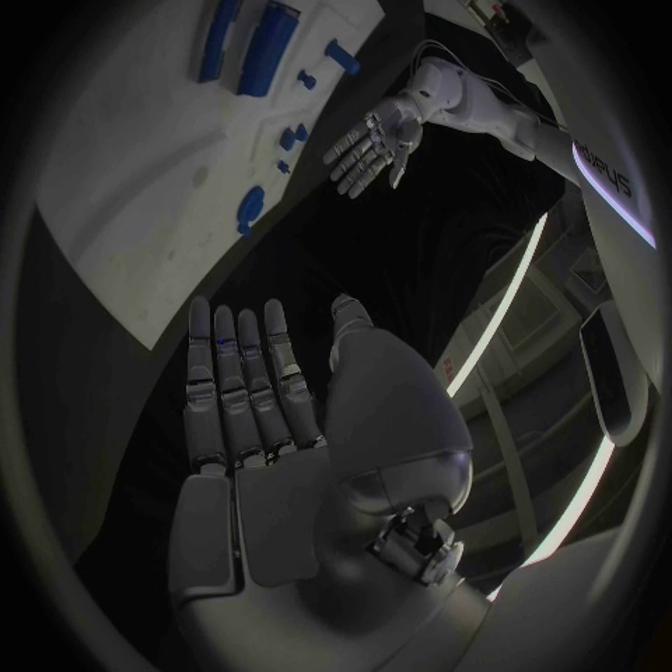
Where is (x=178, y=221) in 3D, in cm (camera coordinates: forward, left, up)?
(12.5, 13.7, 8.2)

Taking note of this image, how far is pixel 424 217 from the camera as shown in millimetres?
864

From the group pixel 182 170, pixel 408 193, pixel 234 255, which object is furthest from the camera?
pixel 408 193

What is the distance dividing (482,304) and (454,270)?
2.050 meters

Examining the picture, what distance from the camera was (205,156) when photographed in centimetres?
10.6

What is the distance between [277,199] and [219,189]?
249 millimetres

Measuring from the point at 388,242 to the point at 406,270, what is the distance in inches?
6.52

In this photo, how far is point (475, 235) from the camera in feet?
3.077

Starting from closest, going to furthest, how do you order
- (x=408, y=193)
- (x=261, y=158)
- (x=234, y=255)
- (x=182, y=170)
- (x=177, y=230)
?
(x=182, y=170) → (x=177, y=230) → (x=261, y=158) → (x=234, y=255) → (x=408, y=193)

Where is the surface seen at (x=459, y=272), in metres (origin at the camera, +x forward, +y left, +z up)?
(1.030, -0.825, 0.327)

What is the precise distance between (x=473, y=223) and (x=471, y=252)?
0.155 metres

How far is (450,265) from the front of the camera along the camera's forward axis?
99.3 centimetres

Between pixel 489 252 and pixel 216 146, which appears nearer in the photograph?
pixel 216 146

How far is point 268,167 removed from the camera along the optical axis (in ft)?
0.767

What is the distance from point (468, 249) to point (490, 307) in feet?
6.311

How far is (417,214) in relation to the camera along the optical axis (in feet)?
2.803

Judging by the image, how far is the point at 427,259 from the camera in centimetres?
95.4

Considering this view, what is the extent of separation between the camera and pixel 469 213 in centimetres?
87.0

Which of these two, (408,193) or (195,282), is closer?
(195,282)

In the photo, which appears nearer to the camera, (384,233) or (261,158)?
(261,158)

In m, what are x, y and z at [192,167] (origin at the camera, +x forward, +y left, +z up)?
(0.101, 0.108, 0.105)

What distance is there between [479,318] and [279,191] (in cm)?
320.1

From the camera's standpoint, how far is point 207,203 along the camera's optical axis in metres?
0.156
